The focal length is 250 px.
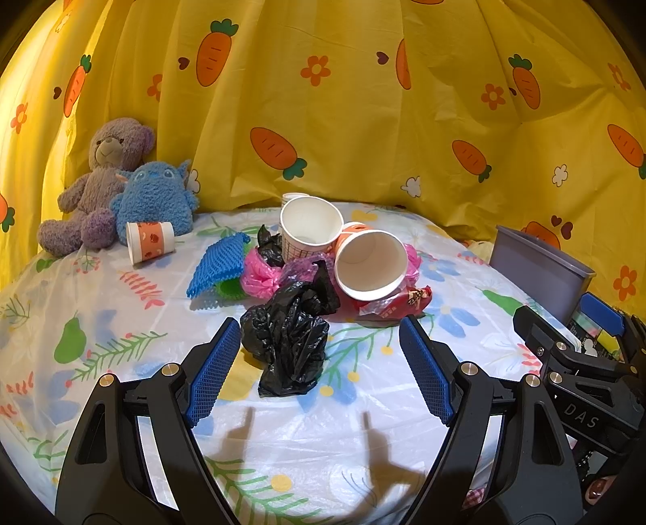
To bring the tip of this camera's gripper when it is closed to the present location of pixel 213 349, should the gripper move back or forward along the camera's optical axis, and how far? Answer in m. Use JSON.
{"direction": "back", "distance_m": 0.045}

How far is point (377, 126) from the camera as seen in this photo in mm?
478

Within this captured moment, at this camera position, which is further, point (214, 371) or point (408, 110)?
point (408, 110)

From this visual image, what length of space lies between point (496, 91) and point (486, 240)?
49.0 centimetres

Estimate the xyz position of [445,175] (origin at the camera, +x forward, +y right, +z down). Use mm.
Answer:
(619, 366, -238)

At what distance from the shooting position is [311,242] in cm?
27.1

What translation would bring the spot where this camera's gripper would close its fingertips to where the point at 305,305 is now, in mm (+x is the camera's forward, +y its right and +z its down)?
(56, -11, 2)

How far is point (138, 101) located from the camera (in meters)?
0.41

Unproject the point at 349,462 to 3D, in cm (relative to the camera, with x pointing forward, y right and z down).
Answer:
(12.5, 2.0, 14.1)

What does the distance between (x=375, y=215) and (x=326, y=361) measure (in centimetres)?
42.2

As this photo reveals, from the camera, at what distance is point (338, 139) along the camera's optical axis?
1.718ft

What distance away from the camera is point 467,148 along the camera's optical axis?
0.58 m

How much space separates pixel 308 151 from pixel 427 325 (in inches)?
19.01

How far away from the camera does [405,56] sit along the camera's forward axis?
0.38 m

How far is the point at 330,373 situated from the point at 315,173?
0.50m

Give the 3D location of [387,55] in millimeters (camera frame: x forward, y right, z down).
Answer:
(378, 144, -431)

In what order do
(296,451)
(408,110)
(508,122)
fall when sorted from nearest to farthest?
(296,451)
(408,110)
(508,122)

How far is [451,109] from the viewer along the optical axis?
20.94 inches

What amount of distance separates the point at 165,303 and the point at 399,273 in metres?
0.28

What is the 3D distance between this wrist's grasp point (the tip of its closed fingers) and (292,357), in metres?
0.06

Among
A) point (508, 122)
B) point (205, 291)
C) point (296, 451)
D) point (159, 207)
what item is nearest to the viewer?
point (296, 451)

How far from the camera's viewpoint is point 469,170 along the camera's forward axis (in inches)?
24.02

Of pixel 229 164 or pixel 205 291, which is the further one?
pixel 229 164

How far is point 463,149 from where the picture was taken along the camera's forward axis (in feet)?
1.91

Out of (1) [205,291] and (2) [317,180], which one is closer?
(1) [205,291]

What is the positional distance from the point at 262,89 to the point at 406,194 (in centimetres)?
43.9

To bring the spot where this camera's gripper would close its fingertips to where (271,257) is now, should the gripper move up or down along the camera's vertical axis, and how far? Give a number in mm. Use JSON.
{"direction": "up", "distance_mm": 35}
